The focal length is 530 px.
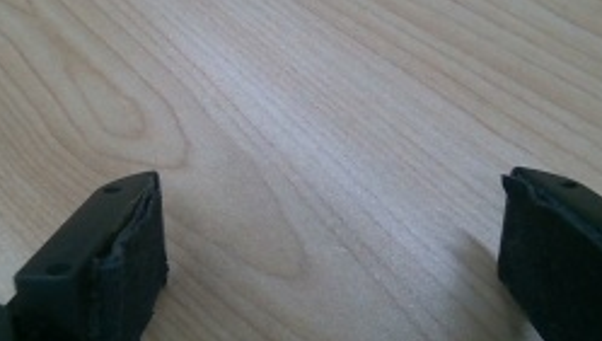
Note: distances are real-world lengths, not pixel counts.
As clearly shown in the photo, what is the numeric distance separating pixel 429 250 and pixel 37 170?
8.9 centimetres

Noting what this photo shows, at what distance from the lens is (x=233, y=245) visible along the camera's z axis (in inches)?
4.40

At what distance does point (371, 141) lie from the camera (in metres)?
0.125

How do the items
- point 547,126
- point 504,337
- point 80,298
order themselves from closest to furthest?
point 80,298 < point 504,337 < point 547,126

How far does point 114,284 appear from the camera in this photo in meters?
0.067

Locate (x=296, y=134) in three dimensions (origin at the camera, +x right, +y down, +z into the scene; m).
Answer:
(-0.001, -0.009, 0.125)

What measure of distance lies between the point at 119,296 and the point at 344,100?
79 mm

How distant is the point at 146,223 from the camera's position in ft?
0.266

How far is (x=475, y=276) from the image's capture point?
0.109m

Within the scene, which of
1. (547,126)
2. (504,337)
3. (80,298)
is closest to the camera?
(80,298)

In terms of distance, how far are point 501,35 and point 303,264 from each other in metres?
0.083

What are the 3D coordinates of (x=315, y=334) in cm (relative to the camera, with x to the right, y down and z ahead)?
(0.3, 3.2, 10.4)

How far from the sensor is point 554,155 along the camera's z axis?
0.406ft

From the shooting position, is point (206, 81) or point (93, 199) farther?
point (206, 81)

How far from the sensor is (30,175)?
4.63 inches

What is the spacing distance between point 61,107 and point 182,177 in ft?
0.121

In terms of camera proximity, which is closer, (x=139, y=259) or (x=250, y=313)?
(x=139, y=259)

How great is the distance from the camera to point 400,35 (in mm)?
141

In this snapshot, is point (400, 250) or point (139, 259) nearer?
point (139, 259)

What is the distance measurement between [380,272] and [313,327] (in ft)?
0.060

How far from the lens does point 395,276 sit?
0.110m

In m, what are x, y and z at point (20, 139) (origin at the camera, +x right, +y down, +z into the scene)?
(-0.066, -0.007, 0.122)

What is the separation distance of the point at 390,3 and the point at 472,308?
0.277ft
